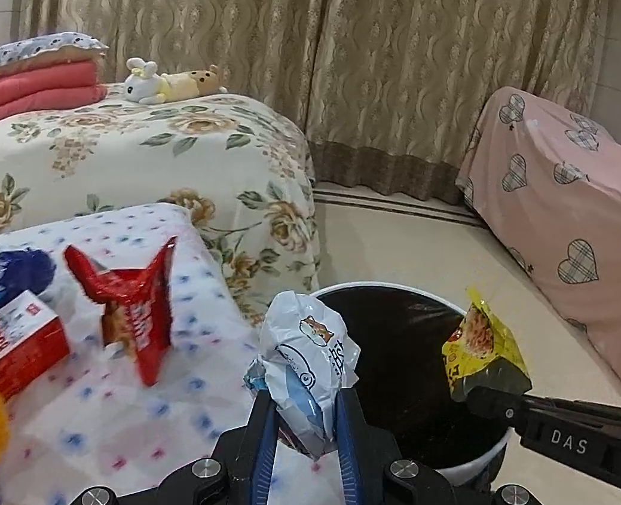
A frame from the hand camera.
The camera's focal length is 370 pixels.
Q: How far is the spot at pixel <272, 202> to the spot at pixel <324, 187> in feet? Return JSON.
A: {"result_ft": 4.0}
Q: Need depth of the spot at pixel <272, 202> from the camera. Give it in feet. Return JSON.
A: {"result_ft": 2.9}
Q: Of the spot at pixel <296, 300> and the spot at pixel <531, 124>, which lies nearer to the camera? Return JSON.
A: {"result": "spot at pixel <296, 300>"}
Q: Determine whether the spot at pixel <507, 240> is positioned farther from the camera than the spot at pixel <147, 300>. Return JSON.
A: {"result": true}
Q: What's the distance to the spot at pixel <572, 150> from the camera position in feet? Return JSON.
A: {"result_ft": 4.5}
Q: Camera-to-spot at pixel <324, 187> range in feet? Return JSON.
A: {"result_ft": 6.7}
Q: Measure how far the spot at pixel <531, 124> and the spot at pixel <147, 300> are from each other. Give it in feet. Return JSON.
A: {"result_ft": 6.4}
